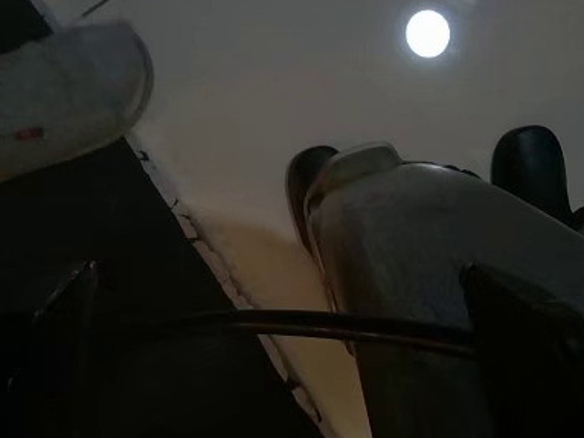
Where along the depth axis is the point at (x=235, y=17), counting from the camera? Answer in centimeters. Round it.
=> 59 centimeters.
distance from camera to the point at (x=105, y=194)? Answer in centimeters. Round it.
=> 57 centimeters.
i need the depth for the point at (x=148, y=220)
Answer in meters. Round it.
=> 0.58 meters.
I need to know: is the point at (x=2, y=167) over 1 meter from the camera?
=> No.
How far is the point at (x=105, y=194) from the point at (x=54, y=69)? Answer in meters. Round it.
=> 0.12 meters.
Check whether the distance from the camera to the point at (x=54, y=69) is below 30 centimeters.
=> No.
